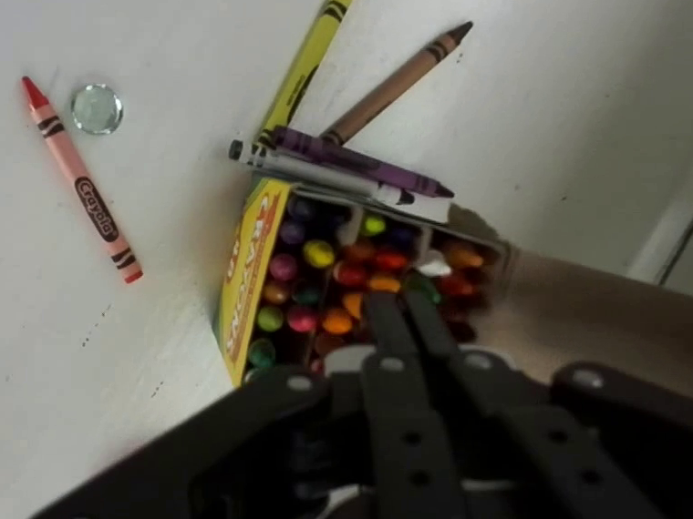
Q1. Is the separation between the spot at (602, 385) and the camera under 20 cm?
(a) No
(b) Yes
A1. (b)

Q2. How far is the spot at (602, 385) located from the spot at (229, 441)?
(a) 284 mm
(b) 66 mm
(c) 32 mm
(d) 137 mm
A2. (b)

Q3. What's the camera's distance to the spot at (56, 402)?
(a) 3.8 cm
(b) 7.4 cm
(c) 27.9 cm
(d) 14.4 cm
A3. (c)

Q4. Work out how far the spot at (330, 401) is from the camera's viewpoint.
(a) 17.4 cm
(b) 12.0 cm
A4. (b)

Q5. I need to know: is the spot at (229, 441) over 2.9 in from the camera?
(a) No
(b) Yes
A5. (b)

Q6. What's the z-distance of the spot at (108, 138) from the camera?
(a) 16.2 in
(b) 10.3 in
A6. (b)

